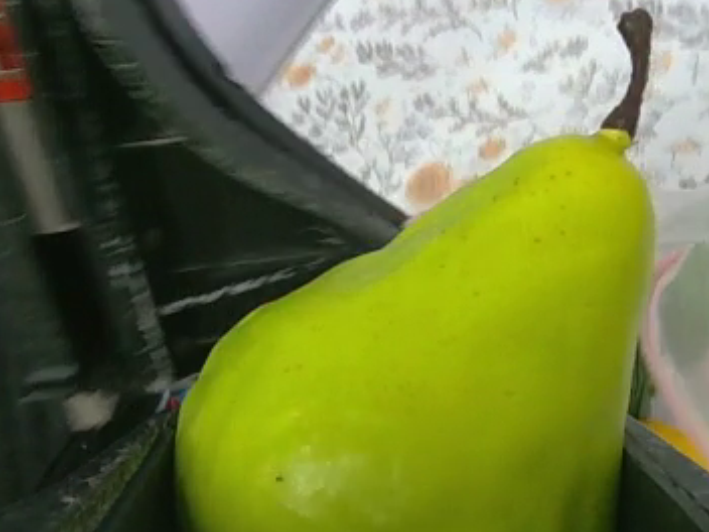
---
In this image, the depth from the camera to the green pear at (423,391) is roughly 10.2 centimeters.
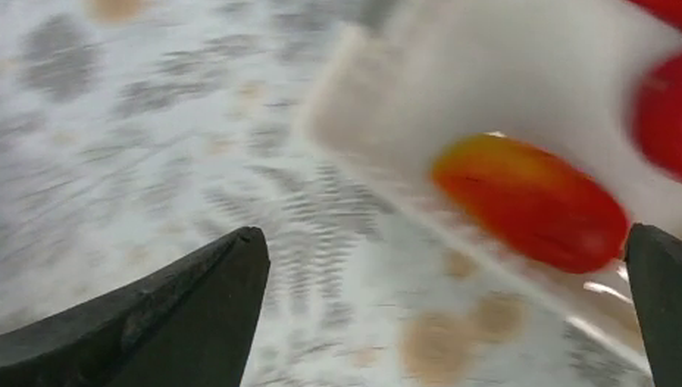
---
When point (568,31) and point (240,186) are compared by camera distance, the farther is point (240,186).
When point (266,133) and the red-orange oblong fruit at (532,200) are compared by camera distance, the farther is point (266,133).
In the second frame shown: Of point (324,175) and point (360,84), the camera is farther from point (324,175).
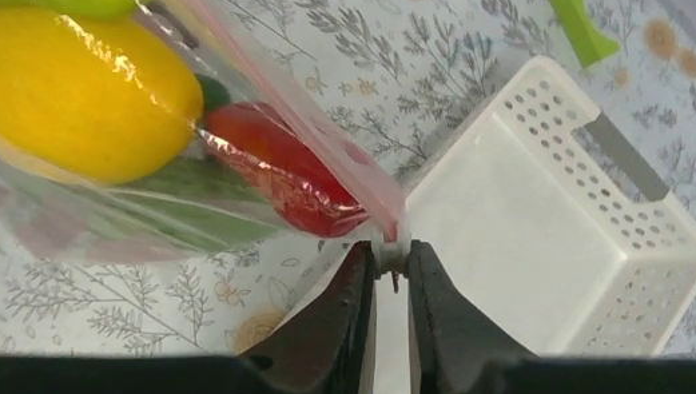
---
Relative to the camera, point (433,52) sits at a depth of 46.1 centimeters.
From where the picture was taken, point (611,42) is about 47.9 centimeters away.
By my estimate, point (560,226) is 47.2 centimeters from the camera.
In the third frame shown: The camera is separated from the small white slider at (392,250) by 13.6 centimeters.
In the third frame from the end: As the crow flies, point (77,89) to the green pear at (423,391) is 10.8 centimeters.
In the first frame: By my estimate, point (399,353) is 10.3 centimeters from the camera.
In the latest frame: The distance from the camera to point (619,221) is 45.7 centimeters.
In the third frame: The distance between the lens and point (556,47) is 49.4 centimeters.
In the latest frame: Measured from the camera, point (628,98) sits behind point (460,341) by 42.7 centimeters.
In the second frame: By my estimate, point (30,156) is 46.3 centimeters from the camera.
